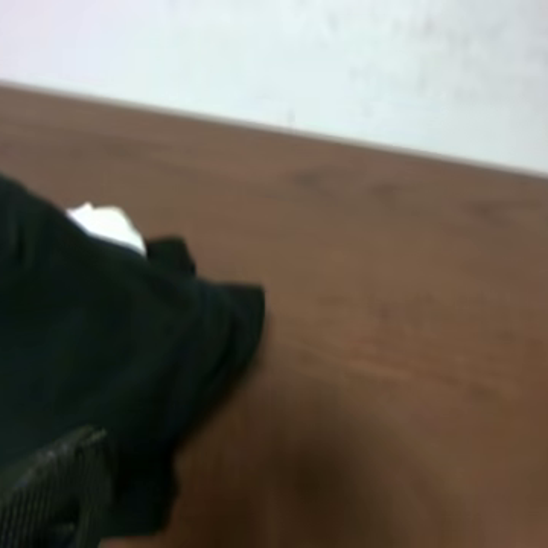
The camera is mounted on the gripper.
Prompt: How far must the jaws travel forward to reach the level of the dark garment @ 37,334?
Response: Roughly 12.8 cm.

Prompt: Is the dark garment @ 37,334 left or right of the gripper, and by how much?
Response: Approximately 14.8 cm left.

